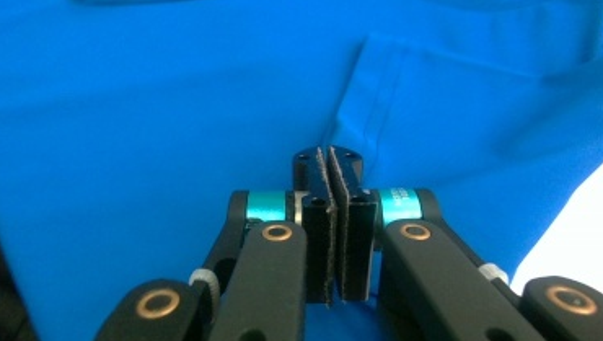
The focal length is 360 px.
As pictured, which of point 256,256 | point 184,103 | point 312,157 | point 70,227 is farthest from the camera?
point 184,103

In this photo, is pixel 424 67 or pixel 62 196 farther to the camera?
pixel 424 67

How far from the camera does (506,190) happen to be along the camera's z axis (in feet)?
0.43

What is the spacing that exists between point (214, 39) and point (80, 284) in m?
0.12

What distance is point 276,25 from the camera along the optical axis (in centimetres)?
17.5

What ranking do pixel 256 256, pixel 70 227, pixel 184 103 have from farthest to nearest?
pixel 184 103 > pixel 70 227 > pixel 256 256

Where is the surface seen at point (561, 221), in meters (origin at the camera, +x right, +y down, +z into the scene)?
(0.092, 0.018, 0.128)

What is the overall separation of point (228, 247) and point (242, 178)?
62 mm

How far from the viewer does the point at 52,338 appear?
109 mm

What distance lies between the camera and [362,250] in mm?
84

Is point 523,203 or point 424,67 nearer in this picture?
point 523,203

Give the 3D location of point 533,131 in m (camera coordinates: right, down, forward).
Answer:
(0.092, -0.015, 0.143)

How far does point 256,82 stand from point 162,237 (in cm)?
7.8

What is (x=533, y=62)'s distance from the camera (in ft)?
0.52

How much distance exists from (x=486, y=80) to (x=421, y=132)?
1.61 inches

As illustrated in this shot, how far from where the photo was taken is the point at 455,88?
15.4cm

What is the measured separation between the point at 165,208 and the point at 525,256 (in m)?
0.13

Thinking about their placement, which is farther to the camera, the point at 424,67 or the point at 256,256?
the point at 424,67

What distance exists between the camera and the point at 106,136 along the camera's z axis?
0.481ft

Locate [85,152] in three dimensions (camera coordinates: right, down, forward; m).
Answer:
(-0.090, -0.007, 0.143)

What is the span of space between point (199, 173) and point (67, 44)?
0.342 feet

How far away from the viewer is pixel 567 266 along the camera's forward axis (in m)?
0.12

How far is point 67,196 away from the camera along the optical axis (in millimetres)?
134
